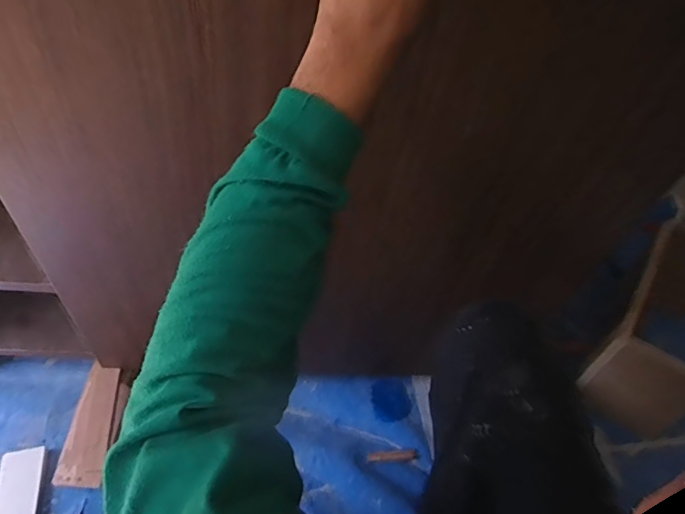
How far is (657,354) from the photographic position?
835 mm

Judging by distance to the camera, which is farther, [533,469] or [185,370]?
[533,469]

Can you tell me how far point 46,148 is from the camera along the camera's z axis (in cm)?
50.2

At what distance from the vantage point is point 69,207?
1.873ft

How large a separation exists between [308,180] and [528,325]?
48.1 cm

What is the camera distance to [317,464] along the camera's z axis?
0.872 meters

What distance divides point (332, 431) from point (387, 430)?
0.357ft

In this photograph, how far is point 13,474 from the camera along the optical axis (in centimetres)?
82.6

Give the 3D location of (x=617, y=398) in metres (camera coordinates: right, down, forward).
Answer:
(0.535, 0.275, 0.949)

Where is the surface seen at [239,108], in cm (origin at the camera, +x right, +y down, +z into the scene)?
(-10.3, -14.8, 47.9)

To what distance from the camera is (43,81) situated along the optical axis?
0.446 m

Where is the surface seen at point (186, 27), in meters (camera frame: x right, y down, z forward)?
(-0.136, -0.200, 0.415)

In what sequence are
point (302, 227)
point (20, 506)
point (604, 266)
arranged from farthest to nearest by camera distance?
point (604, 266) → point (20, 506) → point (302, 227)

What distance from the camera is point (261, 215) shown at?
285 millimetres

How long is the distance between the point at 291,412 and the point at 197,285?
71.8 centimetres

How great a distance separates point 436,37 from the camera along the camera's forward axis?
1.437ft

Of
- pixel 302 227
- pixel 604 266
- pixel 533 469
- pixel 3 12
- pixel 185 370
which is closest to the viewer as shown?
pixel 185 370

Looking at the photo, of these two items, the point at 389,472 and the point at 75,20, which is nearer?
the point at 75,20

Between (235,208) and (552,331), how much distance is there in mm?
995

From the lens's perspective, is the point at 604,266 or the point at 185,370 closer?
the point at 185,370

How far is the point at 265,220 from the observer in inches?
11.26

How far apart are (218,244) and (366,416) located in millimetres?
766

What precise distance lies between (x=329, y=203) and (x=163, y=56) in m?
0.253
